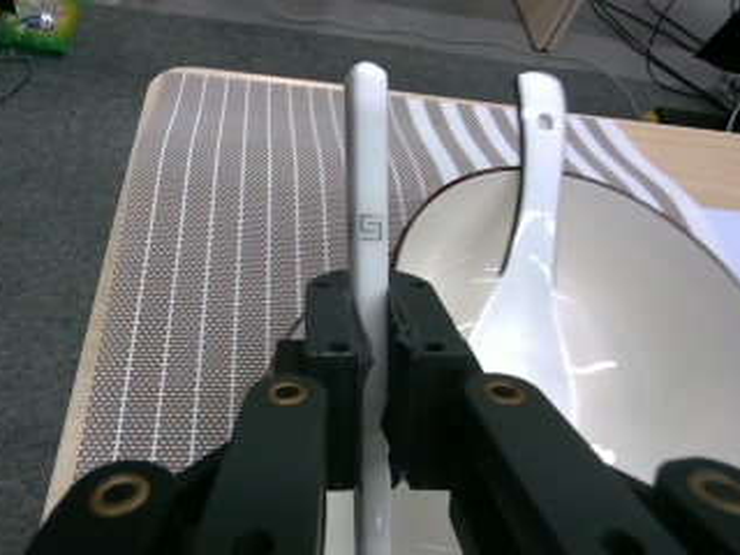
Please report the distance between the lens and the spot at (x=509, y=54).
approximately 1619 mm
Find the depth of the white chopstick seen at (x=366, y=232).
approximately 84 mm
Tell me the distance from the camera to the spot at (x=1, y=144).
approximately 978 mm
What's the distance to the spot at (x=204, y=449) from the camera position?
approximately 170 mm
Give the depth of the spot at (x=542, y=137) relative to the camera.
approximately 169 mm
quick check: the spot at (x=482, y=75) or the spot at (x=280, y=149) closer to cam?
the spot at (x=280, y=149)
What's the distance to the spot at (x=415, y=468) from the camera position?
approximately 80 mm
